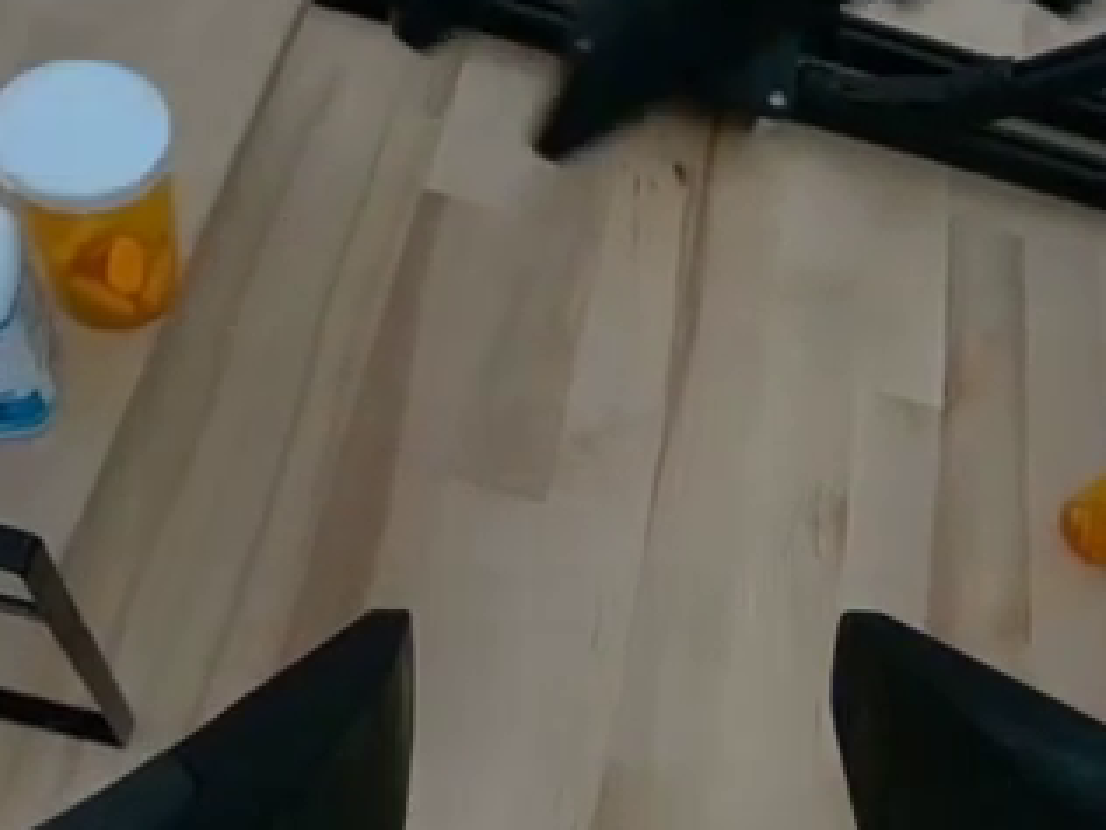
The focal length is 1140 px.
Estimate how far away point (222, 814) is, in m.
0.07
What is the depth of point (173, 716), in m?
0.44
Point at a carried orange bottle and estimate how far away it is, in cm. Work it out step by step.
Location: (78, 113)
Endpoints: (73, 60), (92, 322)
Size in pixels = sqrt((92 - 73)**2 + (322 - 60)**2) = 263 px
Actual size ~ 7.2 cm
Depth = focal length * actual size / size in pixels = 1140 * 7.2 / 263 = 31.2 cm
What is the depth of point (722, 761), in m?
0.47
